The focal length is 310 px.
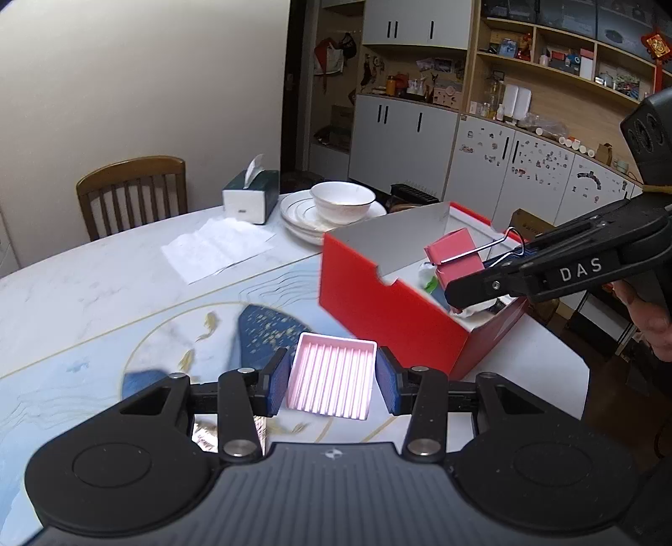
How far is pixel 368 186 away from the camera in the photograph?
2705 millimetres

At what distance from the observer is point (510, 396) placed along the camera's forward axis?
0.081 m

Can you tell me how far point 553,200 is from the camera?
1502mm

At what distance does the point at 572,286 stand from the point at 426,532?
125 mm

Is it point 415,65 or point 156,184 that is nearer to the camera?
point 156,184

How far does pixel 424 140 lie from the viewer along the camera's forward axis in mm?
2086

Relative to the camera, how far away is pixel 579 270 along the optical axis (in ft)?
0.352

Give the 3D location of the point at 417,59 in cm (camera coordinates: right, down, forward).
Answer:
(72.1, -189.6, 214.3)

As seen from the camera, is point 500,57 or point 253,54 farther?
point 500,57

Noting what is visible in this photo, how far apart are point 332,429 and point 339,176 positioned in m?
2.904

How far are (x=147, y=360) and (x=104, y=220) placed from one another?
102.7 cm

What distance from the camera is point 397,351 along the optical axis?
33.2cm

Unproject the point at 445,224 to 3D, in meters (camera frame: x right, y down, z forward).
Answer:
(0.207, -0.102, 0.549)

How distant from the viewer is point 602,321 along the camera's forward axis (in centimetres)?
143.0

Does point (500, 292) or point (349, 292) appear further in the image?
point (349, 292)

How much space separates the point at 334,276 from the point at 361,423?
0.175 meters

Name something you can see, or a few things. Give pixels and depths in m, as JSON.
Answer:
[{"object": "pink ribbed tray", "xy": [332, 378], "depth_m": 0.156}, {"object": "marbled table", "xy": [105, 294], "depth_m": 0.400}]

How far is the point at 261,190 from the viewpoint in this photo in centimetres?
58.1
